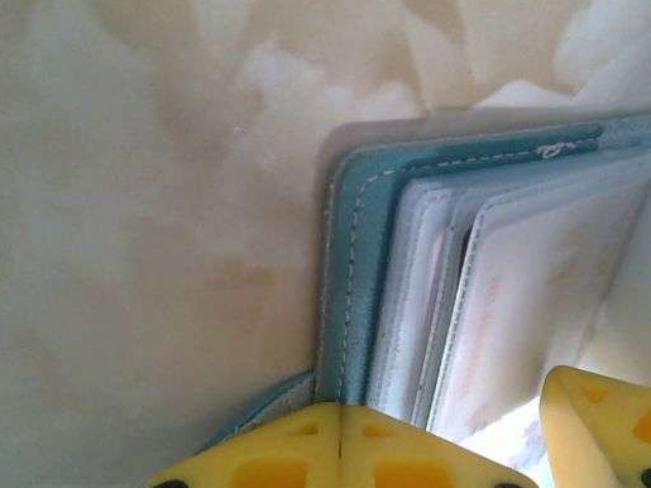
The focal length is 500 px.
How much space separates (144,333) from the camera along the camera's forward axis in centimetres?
6.9

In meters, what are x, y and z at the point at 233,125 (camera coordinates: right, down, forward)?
(-0.011, -0.014, 0.061)

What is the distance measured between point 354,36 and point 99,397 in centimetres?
6.0

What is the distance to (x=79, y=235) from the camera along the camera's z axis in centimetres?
5.9

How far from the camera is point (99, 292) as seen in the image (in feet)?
0.207

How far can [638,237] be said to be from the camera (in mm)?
111

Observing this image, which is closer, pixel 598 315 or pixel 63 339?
pixel 63 339

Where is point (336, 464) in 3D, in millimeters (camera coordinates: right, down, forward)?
(2, 31, 68)

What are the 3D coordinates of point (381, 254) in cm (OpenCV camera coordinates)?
(0.9, 0.2, 7.7)

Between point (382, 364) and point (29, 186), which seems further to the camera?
point (382, 364)

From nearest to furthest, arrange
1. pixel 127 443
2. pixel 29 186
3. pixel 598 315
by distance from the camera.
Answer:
pixel 29 186
pixel 127 443
pixel 598 315

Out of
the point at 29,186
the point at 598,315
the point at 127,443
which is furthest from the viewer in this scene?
the point at 598,315

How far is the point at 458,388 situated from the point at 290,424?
0.036 meters

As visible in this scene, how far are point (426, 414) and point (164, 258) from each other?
0.198 ft

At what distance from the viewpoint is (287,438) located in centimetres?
7.7

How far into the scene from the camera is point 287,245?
7.4 cm

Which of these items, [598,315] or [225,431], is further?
[598,315]

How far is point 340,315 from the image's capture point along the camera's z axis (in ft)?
0.264

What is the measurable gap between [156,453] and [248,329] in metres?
0.026

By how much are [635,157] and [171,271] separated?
0.089 metres

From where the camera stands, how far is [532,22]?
77 millimetres

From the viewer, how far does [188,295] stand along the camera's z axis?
0.229 ft

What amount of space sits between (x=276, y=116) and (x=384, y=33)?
0.018m
